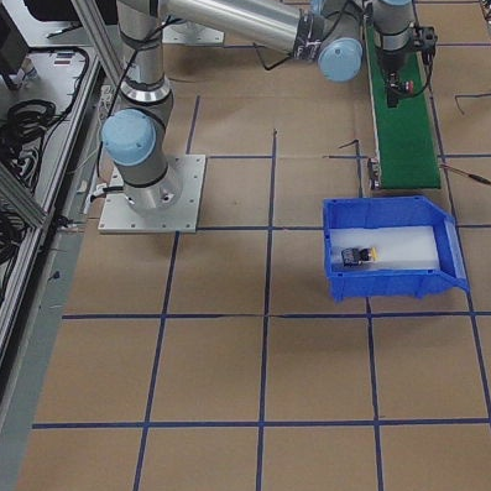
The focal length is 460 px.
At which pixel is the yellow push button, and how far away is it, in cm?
(350, 256), 107.3 cm
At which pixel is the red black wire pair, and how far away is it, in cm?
(469, 175), 125.8 cm
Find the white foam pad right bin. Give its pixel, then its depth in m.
(398, 249), 1.098 m
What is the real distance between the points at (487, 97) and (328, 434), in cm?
109.2
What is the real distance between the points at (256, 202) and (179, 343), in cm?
41.6
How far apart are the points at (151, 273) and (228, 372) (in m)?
0.320
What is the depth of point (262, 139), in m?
1.332
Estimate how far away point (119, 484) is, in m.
0.892
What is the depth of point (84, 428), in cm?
94.0
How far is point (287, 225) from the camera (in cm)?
118.5
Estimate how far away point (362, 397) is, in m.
0.965
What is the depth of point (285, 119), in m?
1.371
